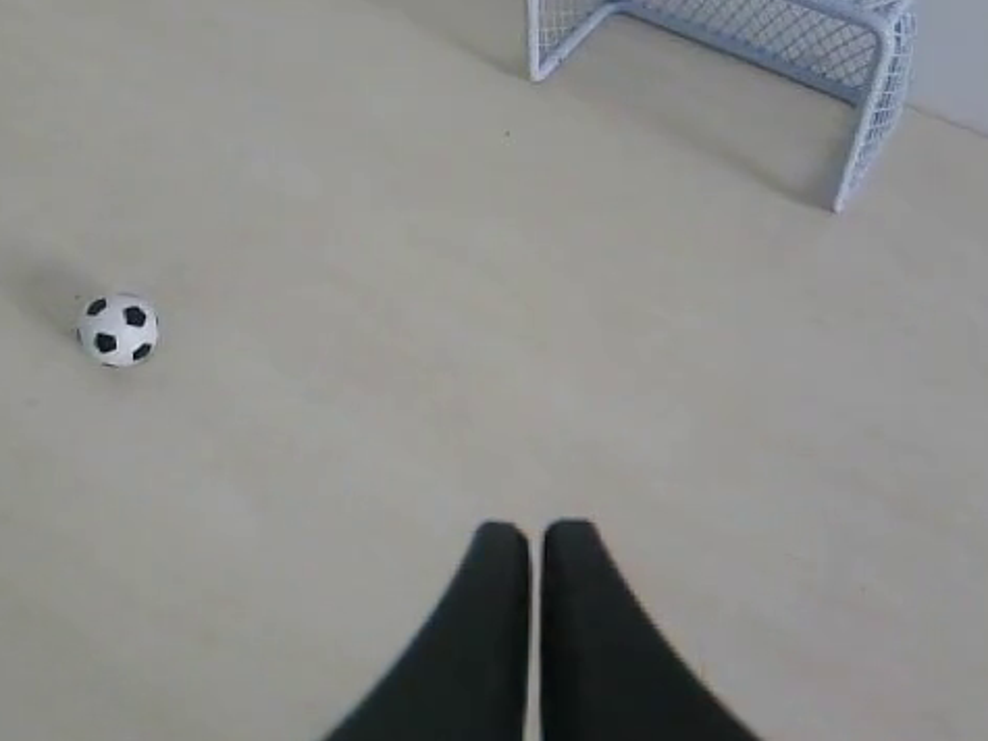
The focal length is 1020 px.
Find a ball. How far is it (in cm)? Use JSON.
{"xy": [119, 325], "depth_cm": 47.7}
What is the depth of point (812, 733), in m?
0.40
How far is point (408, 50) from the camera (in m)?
0.64
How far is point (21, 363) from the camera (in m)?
0.50
